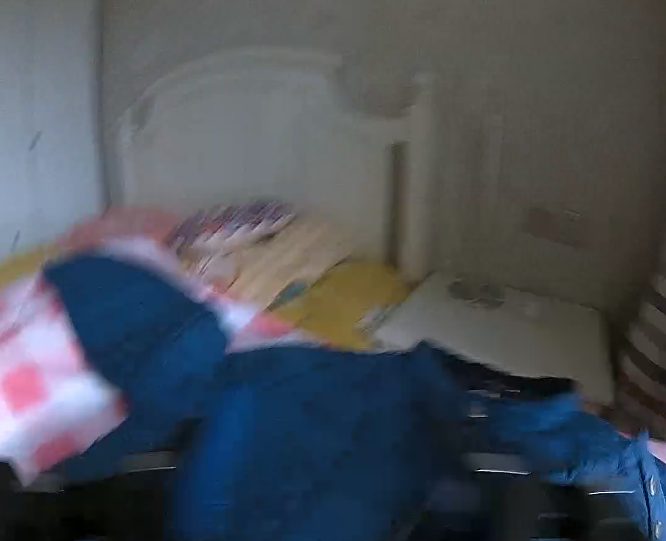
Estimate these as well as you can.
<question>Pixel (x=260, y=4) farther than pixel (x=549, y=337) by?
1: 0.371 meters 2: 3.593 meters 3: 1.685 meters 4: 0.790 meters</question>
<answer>1</answer>
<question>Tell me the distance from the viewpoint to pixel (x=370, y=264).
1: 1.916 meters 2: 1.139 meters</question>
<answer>2</answer>
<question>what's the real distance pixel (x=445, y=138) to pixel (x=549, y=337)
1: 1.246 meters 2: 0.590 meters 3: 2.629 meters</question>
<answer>2</answer>
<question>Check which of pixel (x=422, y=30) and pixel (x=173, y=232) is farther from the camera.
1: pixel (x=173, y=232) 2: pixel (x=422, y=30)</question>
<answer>1</answer>
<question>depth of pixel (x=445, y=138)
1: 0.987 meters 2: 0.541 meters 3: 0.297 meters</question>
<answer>1</answer>
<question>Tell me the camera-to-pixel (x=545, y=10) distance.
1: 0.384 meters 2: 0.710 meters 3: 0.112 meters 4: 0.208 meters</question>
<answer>2</answer>
